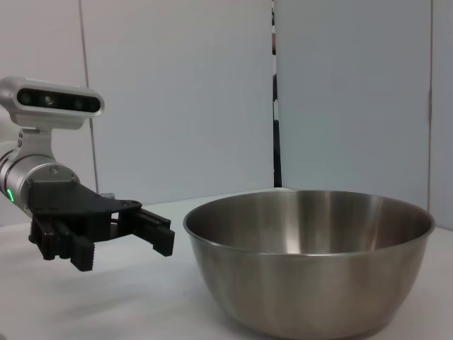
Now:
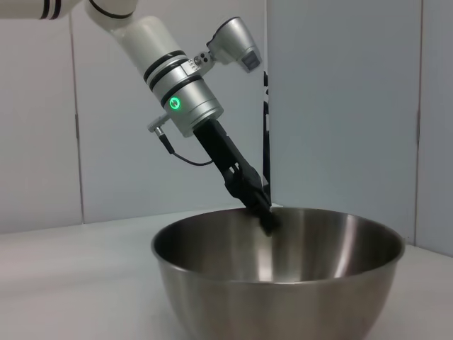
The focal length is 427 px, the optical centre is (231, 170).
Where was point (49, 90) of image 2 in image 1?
[62, 81]
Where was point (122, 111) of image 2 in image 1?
[133, 100]
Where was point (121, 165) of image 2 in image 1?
[134, 154]
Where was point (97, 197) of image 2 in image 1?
[112, 186]
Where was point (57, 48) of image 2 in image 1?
[68, 39]
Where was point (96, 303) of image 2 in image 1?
[120, 285]
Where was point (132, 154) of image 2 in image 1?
[144, 143]
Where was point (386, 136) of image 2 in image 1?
[398, 117]
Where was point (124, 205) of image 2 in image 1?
[138, 193]
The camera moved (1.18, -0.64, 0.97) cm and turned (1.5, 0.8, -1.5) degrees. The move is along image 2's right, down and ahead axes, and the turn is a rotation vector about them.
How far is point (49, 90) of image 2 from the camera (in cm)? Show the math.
In image 1: (62, 81)
Lens distortion: small
Corrected for the turn = (62, 81) rotated by (-1.5, -0.8, 1.5) degrees = (58, 88)
Parallax in x = 58 - 49 = 9 px, too small to triangulate
Estimated depth ≈ 78.0 cm
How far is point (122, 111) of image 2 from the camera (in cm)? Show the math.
In image 1: (133, 100)
Lens distortion: small
Corrected for the turn = (133, 100) rotated by (-1.5, -0.8, 1.5) degrees = (129, 109)
Parallax in x = 129 - 122 = 7 px, too small to triangulate
Estimated depth ≈ 84.2 cm
